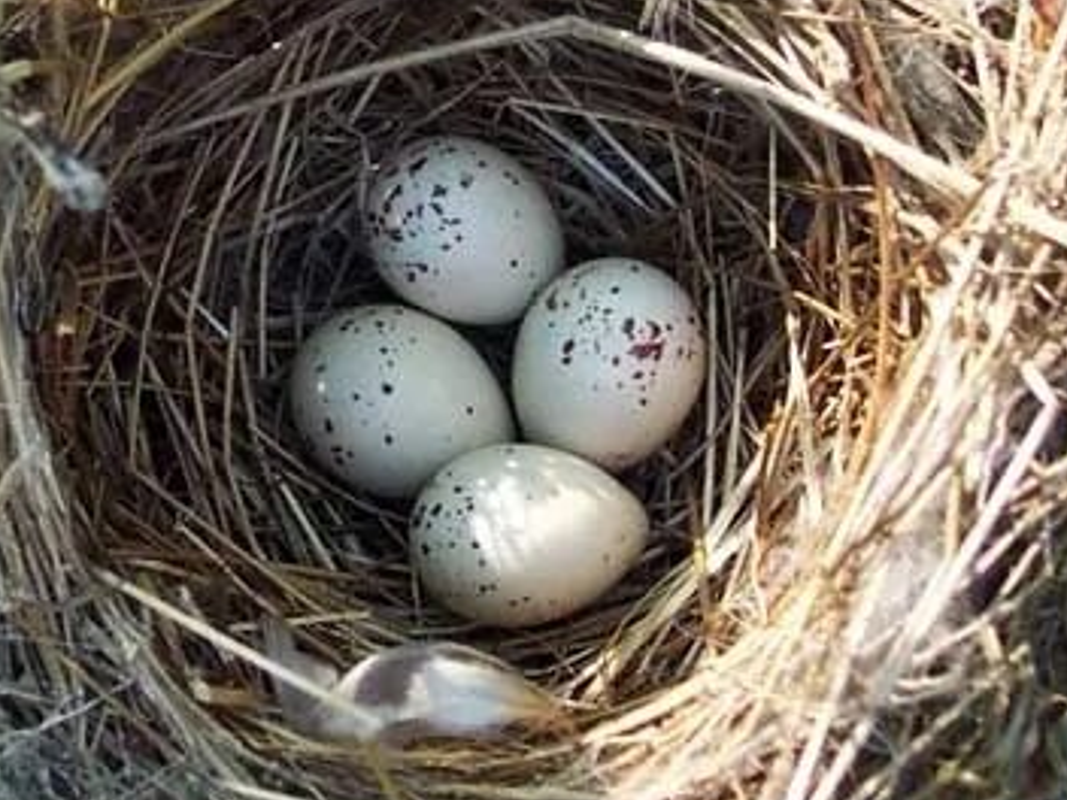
Q: Next, the distance between the speckled egg @ (522, 534) and the egg clutch @ (459, 413). Report lengths in centimetres. Digits only.
A: 1.8
Q: Give me the range from the camera to the speckled egg @ (522, 534). Report lengths in centimetres. Digits only.
A: 29.5
Q: Find the depth of the egg clutch. Report lengths in centimetres. Digits only.
A: 31.0
